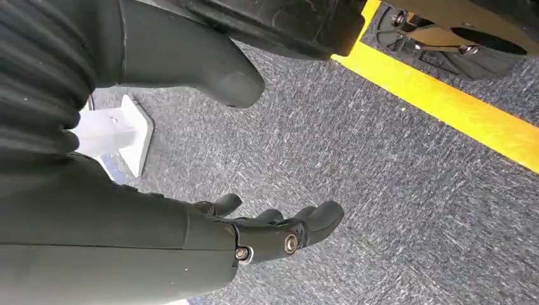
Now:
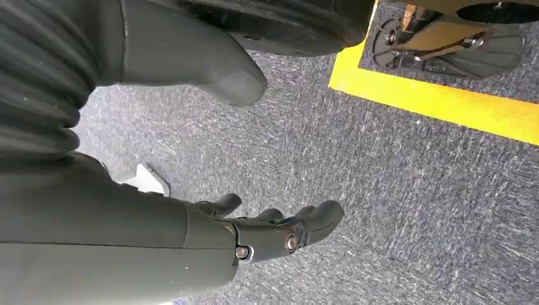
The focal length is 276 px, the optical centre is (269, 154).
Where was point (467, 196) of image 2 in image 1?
[428, 186]
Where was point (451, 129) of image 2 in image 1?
[431, 122]
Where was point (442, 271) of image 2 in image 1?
[389, 245]
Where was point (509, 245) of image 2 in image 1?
[450, 234]
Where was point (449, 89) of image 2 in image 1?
[440, 84]
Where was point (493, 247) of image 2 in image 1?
[436, 233]
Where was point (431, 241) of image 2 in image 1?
[386, 219]
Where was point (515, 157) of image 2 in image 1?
[478, 160]
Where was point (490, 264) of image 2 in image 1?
[430, 246]
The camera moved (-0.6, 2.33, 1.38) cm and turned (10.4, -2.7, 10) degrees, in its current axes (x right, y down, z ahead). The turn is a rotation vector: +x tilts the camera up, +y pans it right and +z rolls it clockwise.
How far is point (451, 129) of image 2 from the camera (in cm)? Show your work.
In image 1: (431, 122)
Lens distortion: small
Corrected for the turn = (431, 122) rotated by (-10.4, 2.7, -10) degrees = (443, 143)
Parallax in y = 143 - 129 = 14 px
Pixels from centre = 143 - 154 = -11 px
Depth = (focal length * move down - pixels from centre * move ahead) / parallax = (276 * 2.33 - (-11) * 1.38) / 14 = (643.08 - (-15.18)) / 14 = 658.26 / 14 = 47.0 cm
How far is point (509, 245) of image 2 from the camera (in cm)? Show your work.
In image 1: (450, 234)
Lens distortion: small
Corrected for the turn = (450, 234) rotated by (-10.4, 2.7, -10) degrees = (499, 257)
Parallax in y = 257 - 245 = 12 px
Pixels from centre = 257 - 154 = 103 px
Depth = (focal length * move down - pixels from centre * move ahead) / parallax = (276 * 2.33 - 103 * 1.38) / 12 = (643.08 - 142.14) / 12 = 500.94 / 12 = 41.7 cm
